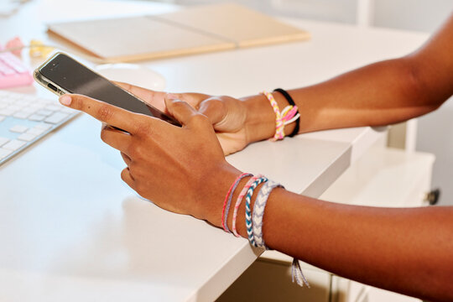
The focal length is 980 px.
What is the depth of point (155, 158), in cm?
82.2
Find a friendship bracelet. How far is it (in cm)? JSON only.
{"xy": [261, 211], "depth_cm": 79.1}
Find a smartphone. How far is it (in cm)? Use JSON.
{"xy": [91, 85], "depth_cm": 86.2}
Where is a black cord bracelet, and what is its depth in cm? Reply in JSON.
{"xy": [293, 104], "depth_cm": 99.0}
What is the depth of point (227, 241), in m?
0.780
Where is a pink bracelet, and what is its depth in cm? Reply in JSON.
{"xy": [241, 200], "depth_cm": 80.1}
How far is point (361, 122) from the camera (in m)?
0.996
